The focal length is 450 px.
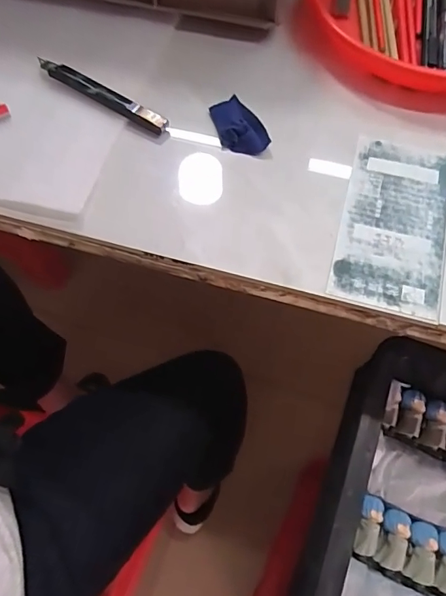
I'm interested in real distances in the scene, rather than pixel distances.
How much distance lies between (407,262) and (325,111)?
0.559 feet

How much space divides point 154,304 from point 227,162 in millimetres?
696

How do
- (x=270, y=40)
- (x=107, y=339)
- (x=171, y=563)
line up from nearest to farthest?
(x=270, y=40), (x=171, y=563), (x=107, y=339)

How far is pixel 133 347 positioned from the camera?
1076 millimetres

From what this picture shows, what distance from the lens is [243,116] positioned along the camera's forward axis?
391 millimetres

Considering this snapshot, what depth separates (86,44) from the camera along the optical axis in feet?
1.475

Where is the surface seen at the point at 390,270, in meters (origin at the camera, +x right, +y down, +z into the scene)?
(0.123, -0.020, 0.334)

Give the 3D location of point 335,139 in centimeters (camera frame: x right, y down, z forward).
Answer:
(9.8, -13.9, 39.6)

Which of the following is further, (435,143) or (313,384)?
(313,384)

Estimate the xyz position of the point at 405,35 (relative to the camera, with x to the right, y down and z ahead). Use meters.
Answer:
(0.177, -0.253, 0.439)

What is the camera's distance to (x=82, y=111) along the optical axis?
40.2 centimetres

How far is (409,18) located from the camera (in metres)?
0.458

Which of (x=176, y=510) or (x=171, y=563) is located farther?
(x=171, y=563)

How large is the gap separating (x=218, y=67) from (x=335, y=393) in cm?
75.6

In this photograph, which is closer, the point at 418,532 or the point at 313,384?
the point at 418,532

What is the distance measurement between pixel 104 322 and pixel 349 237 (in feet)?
2.679

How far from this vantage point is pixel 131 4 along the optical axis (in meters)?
0.440

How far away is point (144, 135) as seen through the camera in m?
0.394

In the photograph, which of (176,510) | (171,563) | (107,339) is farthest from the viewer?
(107,339)

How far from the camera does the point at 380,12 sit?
454 mm

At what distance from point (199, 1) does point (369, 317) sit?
12.94 inches

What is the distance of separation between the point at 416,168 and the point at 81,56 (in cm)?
33.7

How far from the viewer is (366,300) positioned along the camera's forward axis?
0.326 m
